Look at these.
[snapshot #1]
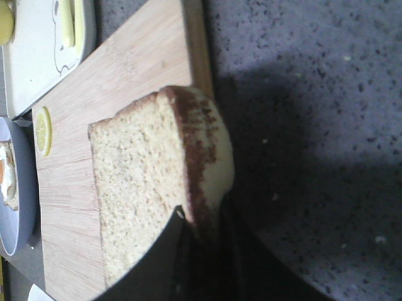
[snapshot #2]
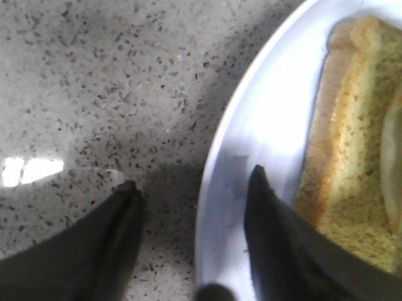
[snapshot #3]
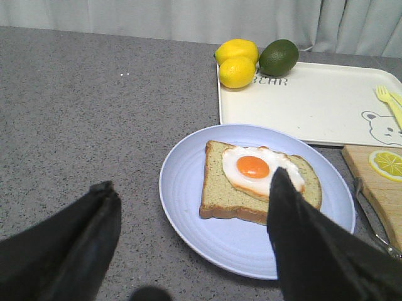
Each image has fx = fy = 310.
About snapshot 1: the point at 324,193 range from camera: 128 mm
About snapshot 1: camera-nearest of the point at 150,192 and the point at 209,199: the point at 209,199
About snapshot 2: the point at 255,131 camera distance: 132 mm
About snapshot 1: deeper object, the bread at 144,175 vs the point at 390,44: the bread at 144,175
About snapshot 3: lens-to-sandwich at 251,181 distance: 361 mm
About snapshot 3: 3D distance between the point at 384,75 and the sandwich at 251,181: 484 mm
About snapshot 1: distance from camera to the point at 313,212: 132 mm
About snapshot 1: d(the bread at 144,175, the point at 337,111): 88 mm
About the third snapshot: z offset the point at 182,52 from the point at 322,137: 199 mm
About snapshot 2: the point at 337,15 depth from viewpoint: 125 mm
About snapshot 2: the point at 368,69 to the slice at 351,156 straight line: 36 mm
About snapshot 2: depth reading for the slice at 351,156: 126 mm
